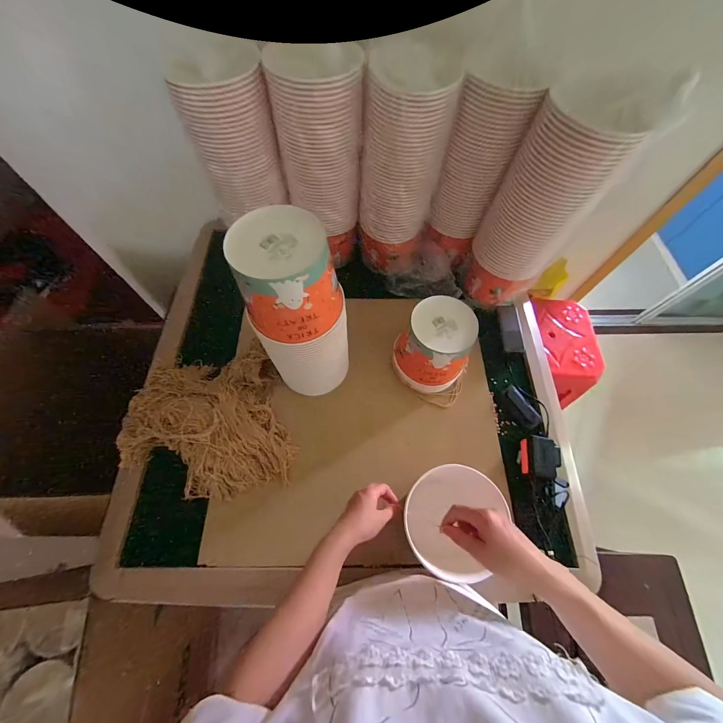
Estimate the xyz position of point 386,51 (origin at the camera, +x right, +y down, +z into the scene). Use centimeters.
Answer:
(4.3, -52.9, 52.1)

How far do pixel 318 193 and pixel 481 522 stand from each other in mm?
653

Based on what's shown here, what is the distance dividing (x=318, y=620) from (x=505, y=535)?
257mm

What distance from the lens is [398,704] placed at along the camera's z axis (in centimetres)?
22.8

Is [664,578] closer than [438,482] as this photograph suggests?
No

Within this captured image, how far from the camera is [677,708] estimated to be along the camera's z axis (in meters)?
0.27

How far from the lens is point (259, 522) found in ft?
1.97

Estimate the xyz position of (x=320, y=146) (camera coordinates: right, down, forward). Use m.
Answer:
(-0.076, -0.395, 0.561)

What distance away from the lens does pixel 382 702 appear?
0.753 ft

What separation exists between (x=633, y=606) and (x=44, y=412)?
159.1 cm

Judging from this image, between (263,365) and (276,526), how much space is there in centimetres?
33.6

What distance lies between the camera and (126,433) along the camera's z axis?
62.8cm

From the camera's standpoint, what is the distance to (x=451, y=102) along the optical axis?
517 mm

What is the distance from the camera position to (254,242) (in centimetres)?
39.5

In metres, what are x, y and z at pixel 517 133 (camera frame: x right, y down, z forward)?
(0.274, -0.401, 0.537)

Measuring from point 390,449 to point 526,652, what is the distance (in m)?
0.41

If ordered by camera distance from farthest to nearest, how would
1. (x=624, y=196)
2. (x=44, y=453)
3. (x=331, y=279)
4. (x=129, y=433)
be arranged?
(x=624, y=196) > (x=44, y=453) > (x=129, y=433) > (x=331, y=279)

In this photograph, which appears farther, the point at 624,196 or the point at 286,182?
the point at 624,196

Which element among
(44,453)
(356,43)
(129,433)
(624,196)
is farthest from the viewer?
(624,196)

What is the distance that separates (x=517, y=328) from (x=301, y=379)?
0.53m

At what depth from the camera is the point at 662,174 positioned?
0.98 meters

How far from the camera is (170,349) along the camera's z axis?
73.0 centimetres

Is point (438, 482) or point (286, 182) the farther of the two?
point (286, 182)
